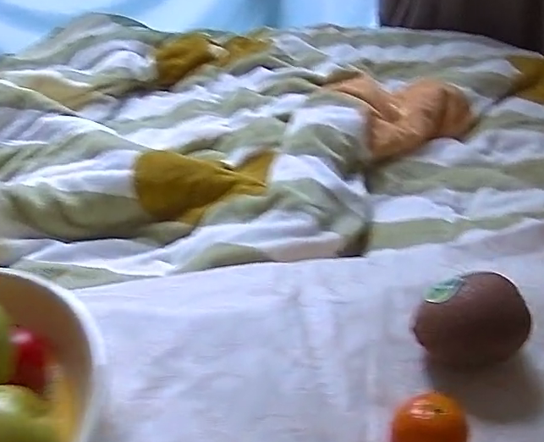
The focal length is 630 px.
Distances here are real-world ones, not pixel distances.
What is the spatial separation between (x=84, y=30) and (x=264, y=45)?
38.8cm

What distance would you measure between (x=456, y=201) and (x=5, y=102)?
0.66 m

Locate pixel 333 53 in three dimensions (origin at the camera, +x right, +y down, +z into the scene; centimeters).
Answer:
(11.5, -31.4, 114.8)

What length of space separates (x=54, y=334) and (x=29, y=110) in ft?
2.23

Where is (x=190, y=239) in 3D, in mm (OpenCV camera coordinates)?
(-86, 19, 667)

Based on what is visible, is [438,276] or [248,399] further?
[438,276]

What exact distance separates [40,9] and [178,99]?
63.4 centimetres

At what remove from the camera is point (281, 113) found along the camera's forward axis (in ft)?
3.02

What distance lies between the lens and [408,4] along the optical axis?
1376mm

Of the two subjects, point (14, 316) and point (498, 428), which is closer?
point (498, 428)

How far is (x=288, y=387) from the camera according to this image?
306 mm

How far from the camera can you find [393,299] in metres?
0.36

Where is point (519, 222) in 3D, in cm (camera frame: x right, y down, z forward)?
(28.6, -0.6, 69.4)

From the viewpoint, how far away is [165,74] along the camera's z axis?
1.09 metres

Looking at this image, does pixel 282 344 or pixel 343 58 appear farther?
pixel 343 58

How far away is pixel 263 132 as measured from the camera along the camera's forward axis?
0.88m

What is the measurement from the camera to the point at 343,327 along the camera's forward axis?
0.34 meters

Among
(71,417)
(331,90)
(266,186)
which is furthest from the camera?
(331,90)

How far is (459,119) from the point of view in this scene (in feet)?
3.01

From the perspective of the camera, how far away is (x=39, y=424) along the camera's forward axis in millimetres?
236

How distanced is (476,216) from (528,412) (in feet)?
1.61

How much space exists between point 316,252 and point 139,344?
0.31 metres

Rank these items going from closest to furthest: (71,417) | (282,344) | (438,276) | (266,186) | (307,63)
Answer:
1. (71,417)
2. (282,344)
3. (438,276)
4. (266,186)
5. (307,63)
